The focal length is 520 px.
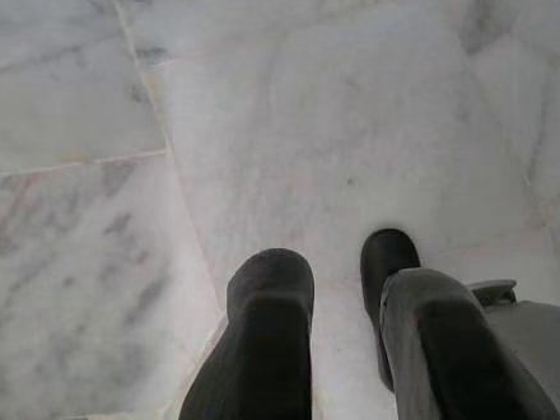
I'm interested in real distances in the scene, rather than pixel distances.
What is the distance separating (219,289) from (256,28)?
1.014ft

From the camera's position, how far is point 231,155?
0.613m

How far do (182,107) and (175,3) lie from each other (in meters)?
0.122

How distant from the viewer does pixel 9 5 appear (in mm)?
633

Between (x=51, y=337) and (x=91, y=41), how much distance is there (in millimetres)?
359

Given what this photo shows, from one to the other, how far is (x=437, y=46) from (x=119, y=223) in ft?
1.402

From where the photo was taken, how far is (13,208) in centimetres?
63.5

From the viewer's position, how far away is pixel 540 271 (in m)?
0.584

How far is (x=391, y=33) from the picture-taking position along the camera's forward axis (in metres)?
0.600

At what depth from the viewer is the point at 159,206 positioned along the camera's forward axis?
61.9 centimetres

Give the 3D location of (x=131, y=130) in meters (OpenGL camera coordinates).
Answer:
(-0.175, 0.093, -0.621)

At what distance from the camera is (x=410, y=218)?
59.7 cm

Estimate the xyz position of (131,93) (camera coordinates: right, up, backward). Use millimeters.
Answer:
(-174, 137, -620)

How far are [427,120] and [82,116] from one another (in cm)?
40.7

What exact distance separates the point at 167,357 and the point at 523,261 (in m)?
0.435

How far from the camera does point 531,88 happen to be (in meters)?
0.587

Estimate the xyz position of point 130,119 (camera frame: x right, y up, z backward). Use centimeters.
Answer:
(-17.6, 10.7, -62.1)

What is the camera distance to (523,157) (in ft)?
1.928
